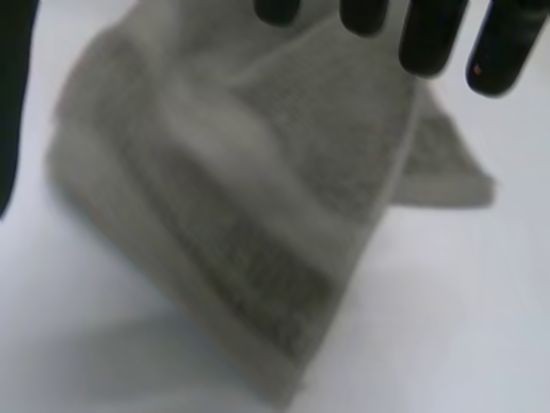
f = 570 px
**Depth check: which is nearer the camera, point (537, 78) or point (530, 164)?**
point (530, 164)

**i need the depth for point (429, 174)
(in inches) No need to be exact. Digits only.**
19

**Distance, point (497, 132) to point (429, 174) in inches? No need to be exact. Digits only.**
5

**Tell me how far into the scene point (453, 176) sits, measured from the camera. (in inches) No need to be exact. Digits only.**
19

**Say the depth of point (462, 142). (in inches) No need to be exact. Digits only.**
21

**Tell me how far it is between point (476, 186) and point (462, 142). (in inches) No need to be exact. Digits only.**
2

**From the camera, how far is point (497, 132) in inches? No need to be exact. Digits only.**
22

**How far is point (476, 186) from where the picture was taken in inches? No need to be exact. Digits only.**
19

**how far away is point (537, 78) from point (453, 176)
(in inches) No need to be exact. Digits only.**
9

